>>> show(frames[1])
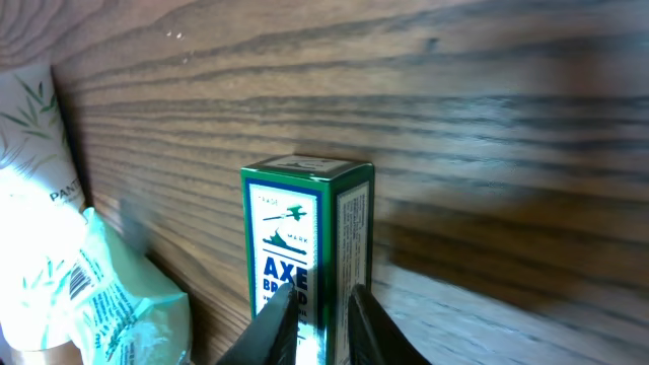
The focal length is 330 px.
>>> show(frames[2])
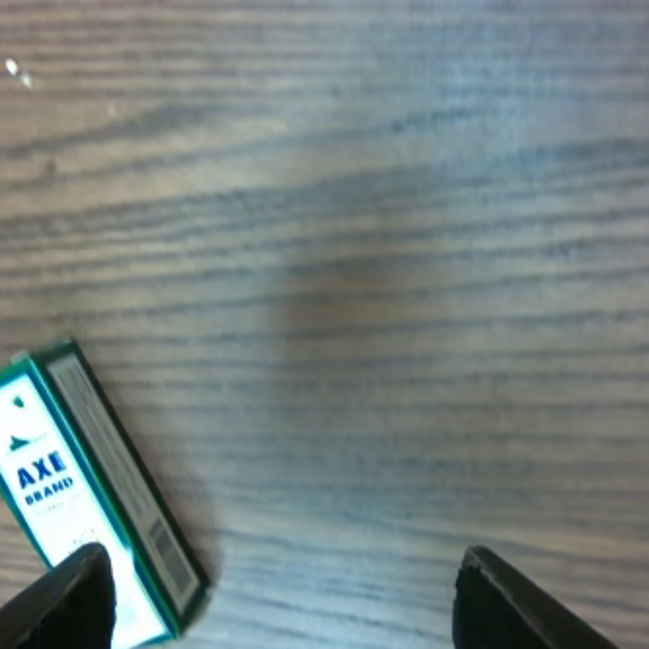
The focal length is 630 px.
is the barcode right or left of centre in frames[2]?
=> left
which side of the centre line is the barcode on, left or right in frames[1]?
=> left
